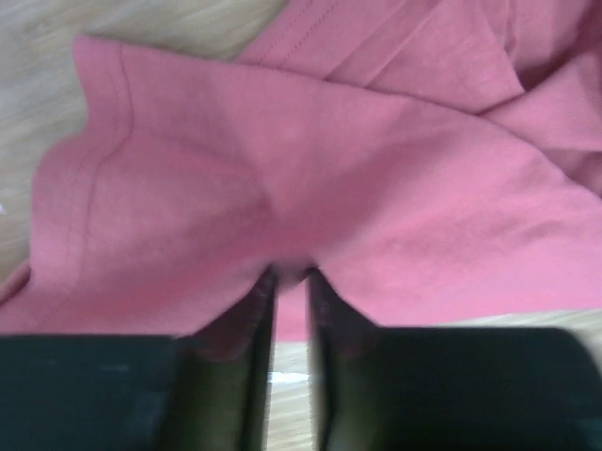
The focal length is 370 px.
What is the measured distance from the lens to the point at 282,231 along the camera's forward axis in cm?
15.7

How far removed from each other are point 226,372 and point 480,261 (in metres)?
0.15

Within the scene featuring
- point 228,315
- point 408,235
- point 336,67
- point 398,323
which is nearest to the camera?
point 228,315

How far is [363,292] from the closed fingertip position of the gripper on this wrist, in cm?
4.7

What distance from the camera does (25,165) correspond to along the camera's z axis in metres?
0.17

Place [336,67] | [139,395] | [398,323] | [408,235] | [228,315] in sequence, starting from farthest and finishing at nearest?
[398,323], [408,235], [336,67], [228,315], [139,395]

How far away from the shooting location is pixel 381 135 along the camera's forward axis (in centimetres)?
14.5

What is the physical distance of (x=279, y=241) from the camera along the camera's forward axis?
157mm

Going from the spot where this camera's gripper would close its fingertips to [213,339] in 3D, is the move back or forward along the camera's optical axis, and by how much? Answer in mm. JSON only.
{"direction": "back", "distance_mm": 73}

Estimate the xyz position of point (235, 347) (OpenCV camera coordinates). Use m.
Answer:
(-0.012, 0.022, 0.069)

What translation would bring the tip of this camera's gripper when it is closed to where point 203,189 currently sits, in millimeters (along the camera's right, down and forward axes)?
(-37, -34, 4)

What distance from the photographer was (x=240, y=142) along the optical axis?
15.1 centimetres

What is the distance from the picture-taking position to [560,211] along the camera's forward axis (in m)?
0.15

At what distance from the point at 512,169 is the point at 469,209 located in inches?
0.89

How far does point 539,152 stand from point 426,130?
4.6 centimetres

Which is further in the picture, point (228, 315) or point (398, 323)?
point (398, 323)

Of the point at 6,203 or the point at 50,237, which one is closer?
the point at 50,237

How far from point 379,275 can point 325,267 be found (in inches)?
1.12

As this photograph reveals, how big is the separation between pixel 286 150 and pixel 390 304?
3.66 inches

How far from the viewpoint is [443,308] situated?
7.49 inches

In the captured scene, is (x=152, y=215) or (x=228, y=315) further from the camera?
(x=152, y=215)

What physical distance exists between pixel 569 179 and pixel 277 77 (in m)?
0.12

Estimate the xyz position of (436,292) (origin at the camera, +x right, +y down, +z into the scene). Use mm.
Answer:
(66, 32, 180)

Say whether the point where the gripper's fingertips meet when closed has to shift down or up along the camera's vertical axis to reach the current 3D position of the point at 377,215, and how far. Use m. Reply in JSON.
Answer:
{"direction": "up", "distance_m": 0.023}

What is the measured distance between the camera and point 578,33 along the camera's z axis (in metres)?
0.14

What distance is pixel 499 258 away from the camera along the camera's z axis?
0.17m

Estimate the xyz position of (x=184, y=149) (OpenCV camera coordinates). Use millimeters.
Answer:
(-49, -32, 153)
